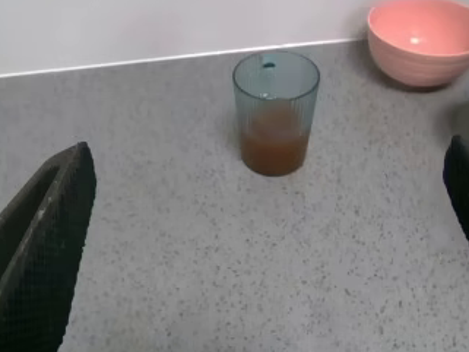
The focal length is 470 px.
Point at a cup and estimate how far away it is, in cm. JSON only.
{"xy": [275, 75], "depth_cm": 50.3}
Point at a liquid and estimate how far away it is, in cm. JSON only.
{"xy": [275, 139], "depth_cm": 46.6}
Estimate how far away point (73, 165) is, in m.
0.106
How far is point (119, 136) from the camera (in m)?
0.567
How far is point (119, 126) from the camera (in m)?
0.581
